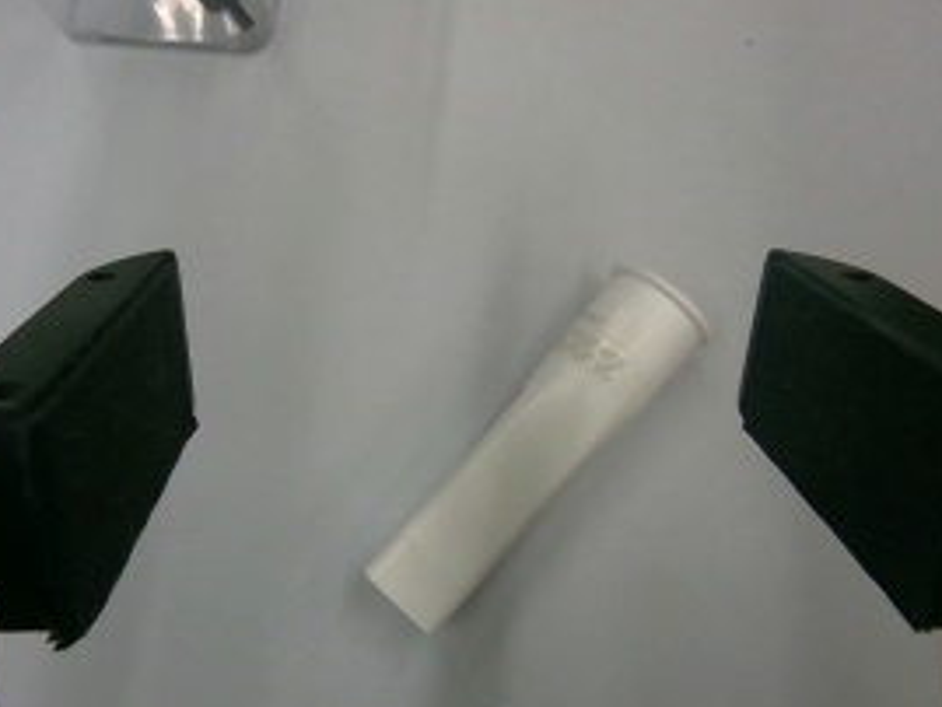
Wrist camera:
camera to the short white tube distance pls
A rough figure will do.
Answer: 0.16 m, roughly.
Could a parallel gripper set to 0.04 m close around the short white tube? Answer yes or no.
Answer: yes
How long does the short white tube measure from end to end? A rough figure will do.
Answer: 0.09 m or so.
